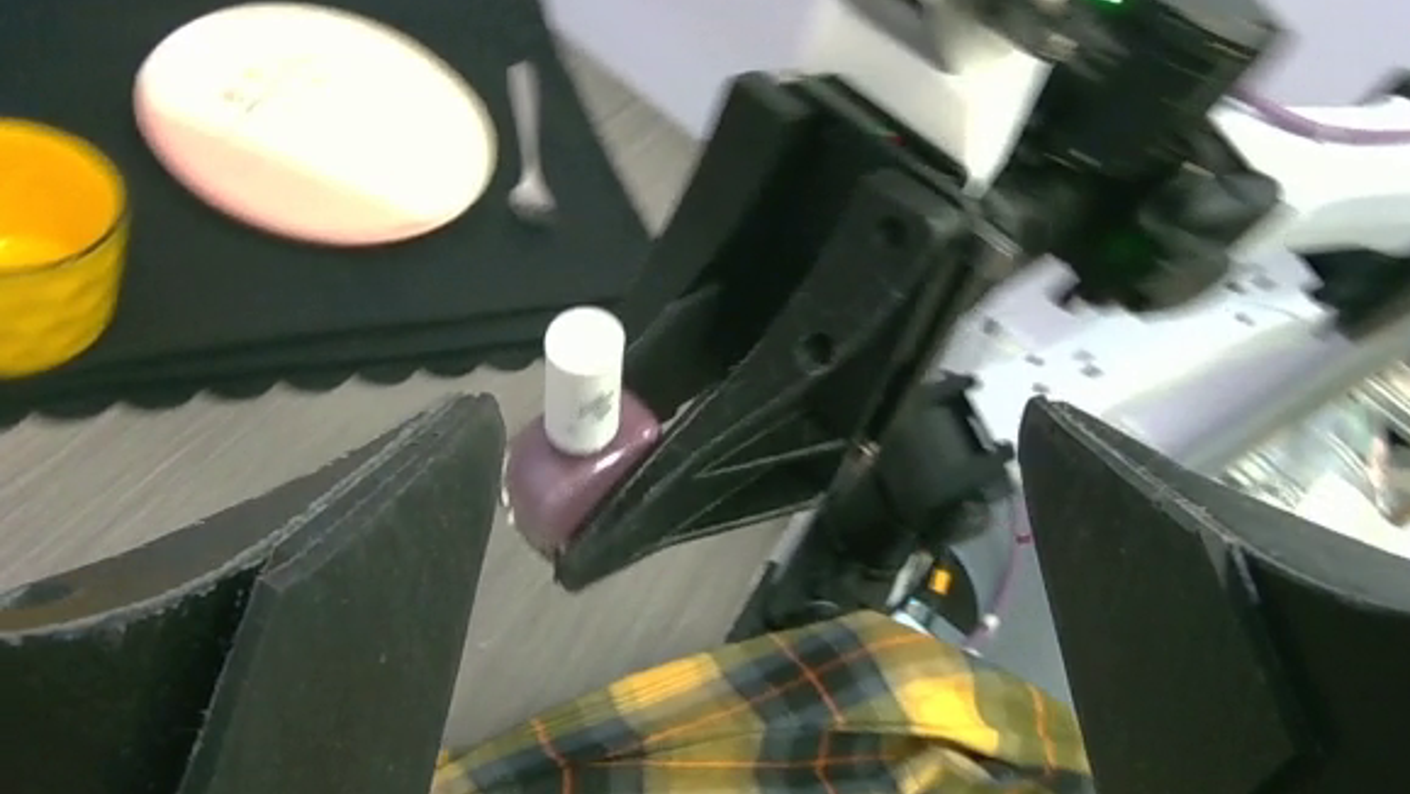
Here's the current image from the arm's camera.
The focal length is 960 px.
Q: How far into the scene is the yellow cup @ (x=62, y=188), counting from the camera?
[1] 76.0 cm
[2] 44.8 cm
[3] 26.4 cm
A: 2
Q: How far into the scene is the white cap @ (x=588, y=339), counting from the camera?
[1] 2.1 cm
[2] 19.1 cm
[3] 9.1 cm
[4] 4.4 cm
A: 2
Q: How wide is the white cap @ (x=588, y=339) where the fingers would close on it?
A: 1.5 cm
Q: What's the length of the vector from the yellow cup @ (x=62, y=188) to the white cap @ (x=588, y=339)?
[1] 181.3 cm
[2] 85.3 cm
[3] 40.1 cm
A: 3
